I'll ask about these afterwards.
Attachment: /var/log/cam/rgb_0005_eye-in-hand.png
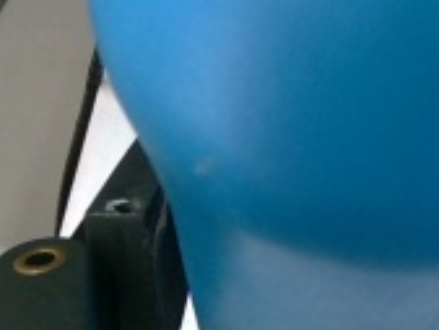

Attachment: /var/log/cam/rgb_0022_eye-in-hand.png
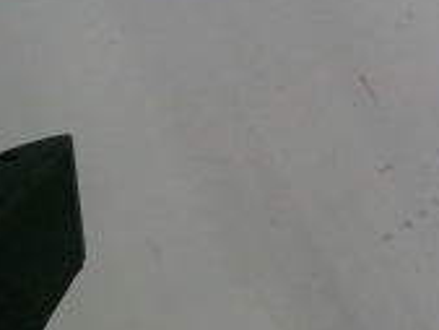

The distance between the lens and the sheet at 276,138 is 26.4 cm.
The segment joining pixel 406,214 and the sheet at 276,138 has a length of 7.0 cm.
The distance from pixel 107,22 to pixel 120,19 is 0.6 cm.
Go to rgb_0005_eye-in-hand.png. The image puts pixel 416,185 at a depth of 4.5 cm.
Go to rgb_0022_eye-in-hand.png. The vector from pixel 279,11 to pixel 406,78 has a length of 7.1 cm.
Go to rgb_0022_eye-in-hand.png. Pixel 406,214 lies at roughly 25.7 cm from the camera.
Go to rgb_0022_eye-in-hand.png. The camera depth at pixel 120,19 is 27.5 cm.
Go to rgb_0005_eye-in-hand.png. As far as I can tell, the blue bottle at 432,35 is 4.1 cm from the camera.
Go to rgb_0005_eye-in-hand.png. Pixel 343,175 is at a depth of 4.6 cm.
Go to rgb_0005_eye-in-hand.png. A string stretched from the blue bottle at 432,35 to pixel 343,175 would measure 1.3 cm.
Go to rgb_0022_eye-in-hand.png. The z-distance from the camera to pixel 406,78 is 26.7 cm.
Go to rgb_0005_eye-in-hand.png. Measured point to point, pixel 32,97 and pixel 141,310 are 134.5 cm apart.
